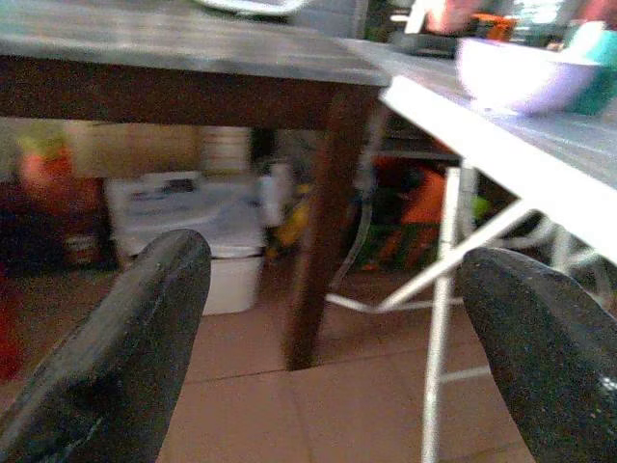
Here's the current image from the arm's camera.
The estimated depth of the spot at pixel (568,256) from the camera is 0.79 metres.
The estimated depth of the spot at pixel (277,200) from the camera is 1.04 metres.
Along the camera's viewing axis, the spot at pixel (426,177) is 1.01 metres out.
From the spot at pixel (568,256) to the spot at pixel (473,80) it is 0.55 metres.
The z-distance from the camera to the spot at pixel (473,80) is 0.43 metres.
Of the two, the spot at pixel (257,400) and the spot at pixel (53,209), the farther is the spot at pixel (53,209).
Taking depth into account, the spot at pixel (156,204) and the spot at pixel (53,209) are 0.30 metres apart.
